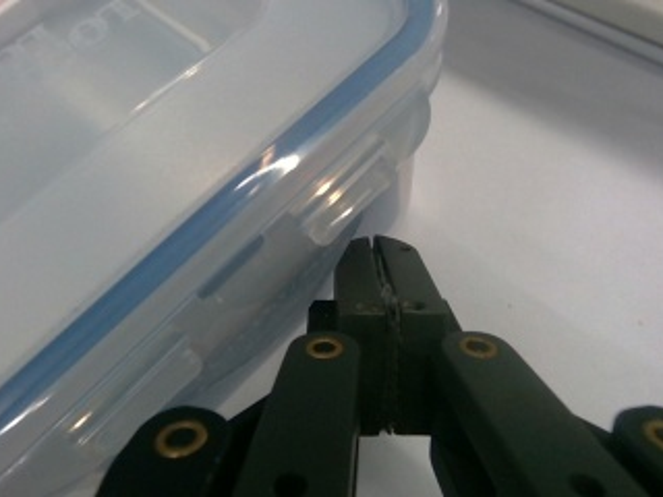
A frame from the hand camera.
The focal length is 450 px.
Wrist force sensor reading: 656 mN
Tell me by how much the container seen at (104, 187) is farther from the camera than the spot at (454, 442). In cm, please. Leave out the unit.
9.5
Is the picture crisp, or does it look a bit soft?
It looks a bit soft and grainy.
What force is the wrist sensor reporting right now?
656 mN
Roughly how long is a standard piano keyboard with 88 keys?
It's about 1.2 metres long.
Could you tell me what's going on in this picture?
A black robotic gripper with its jaws closed is next to a clear plastic container with a blue seal, on a white surface.
